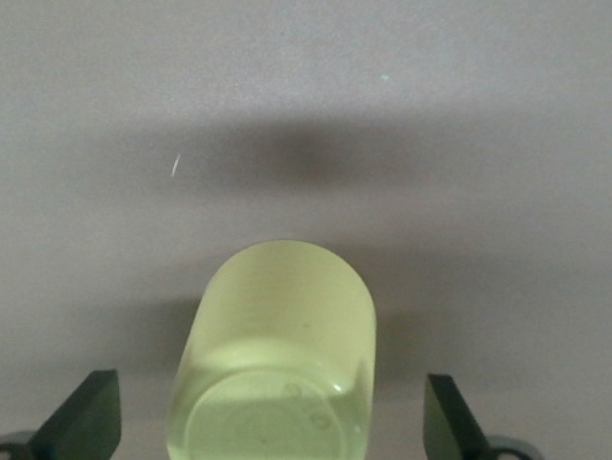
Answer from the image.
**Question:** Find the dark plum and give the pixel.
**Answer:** I don't see a dark plum.

